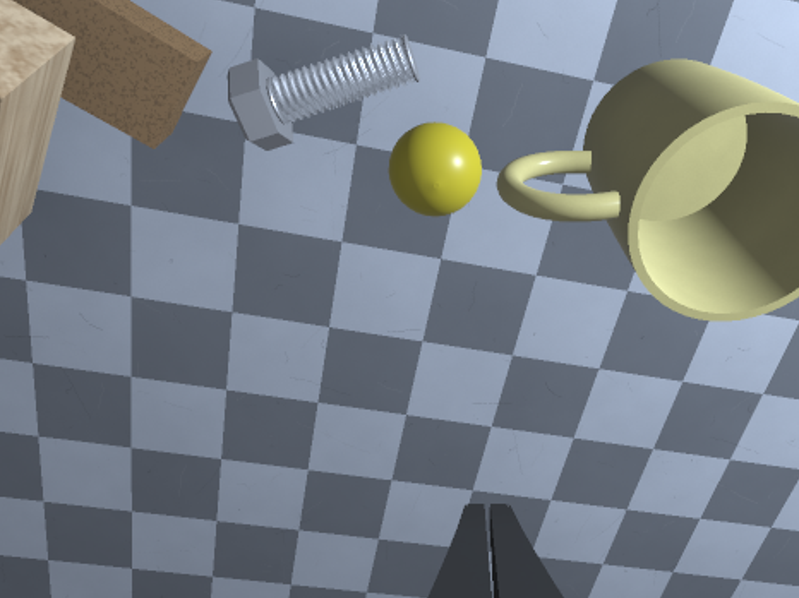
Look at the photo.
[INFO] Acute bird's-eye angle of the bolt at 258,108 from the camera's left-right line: 19°
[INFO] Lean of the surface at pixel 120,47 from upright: 90°
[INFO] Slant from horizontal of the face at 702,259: 89°
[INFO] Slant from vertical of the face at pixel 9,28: 19°
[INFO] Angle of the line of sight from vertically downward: 29°
